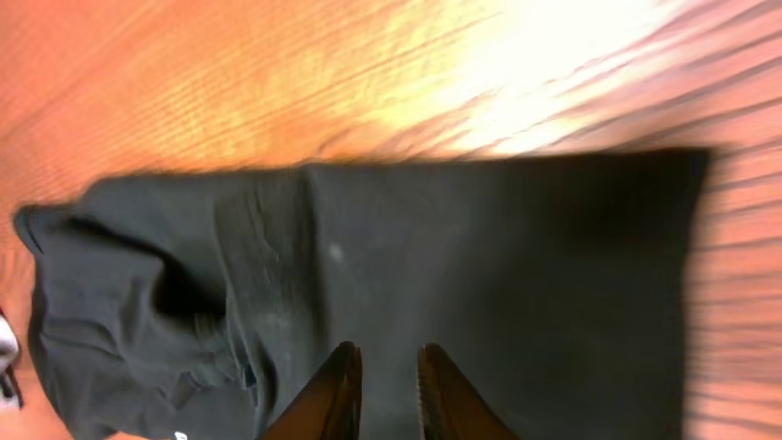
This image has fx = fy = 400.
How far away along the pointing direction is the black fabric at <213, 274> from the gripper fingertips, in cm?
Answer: ~11.6 centimetres
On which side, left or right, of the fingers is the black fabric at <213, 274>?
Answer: left
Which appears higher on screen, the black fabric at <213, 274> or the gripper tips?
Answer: the black fabric at <213, 274>
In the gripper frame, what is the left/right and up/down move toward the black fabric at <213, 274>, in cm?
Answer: left: 9.8 centimetres, down: 4.9 centimetres
